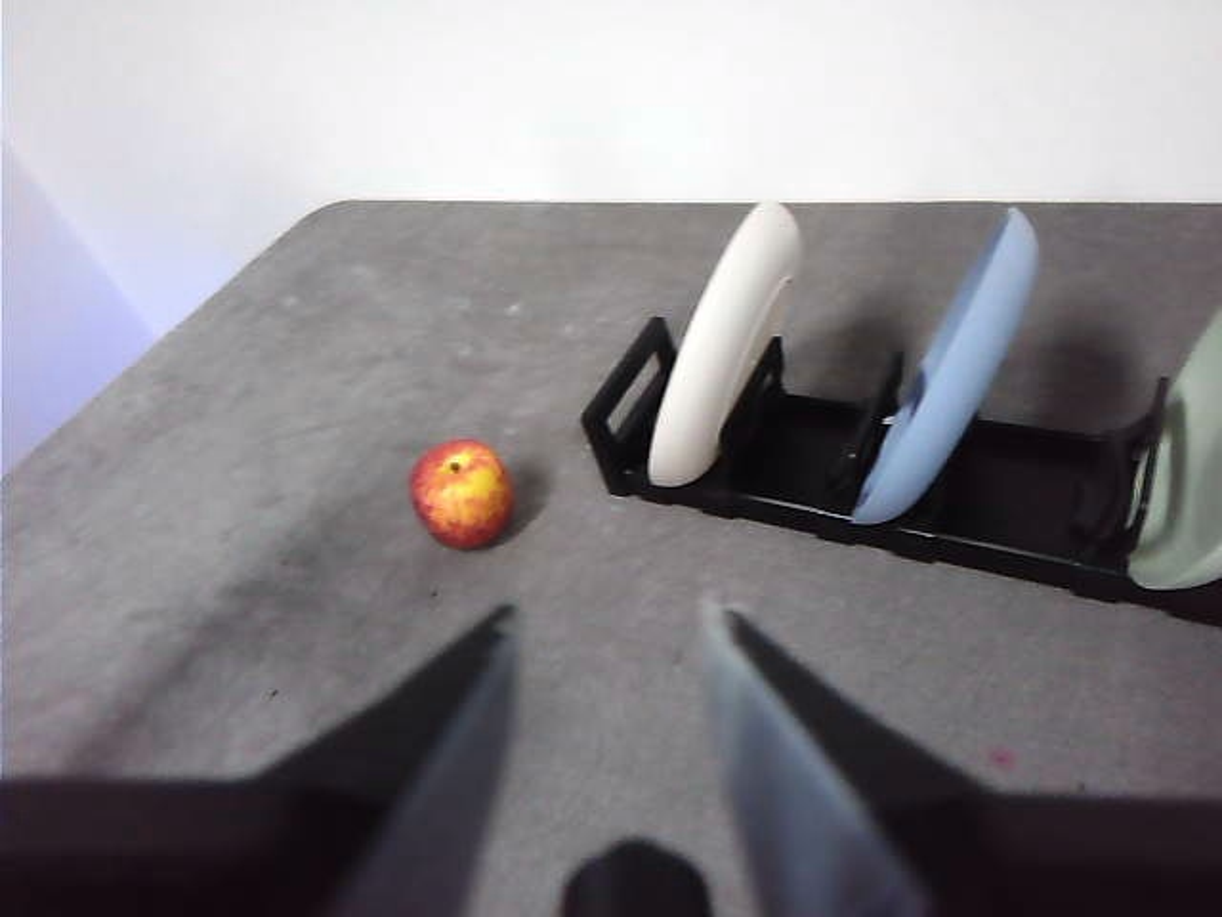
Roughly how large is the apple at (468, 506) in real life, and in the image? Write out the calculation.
Physical size ≈ 8.0 cm
Endpoints: (438, 445), (487, 544)
Size in pixels = √((487 - 438)² + (544 - 445)²) = 110 px
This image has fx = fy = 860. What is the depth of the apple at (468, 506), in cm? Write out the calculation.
Distance from the camera = focal length · physical size / size in pixels = 860 · 8.0 / 110 = 62.5 cm
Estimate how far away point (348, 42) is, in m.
0.954
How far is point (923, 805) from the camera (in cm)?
6.8
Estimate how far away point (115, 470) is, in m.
0.814
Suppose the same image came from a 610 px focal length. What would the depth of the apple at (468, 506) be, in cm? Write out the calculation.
Distance from the camera = focal length · physical size / size in pixels = 610 · 8.0 / 110 = 44.4 cm
